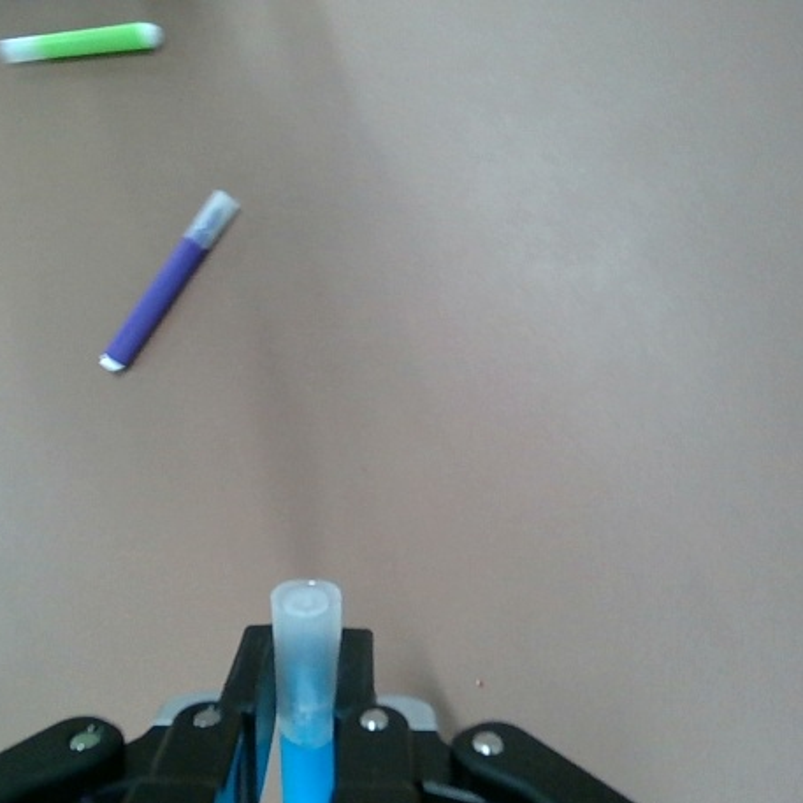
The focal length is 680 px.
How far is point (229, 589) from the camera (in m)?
0.395
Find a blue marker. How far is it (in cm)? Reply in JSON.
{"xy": [218, 211], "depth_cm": 42.3}
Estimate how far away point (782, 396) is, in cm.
31.5
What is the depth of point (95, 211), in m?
0.462
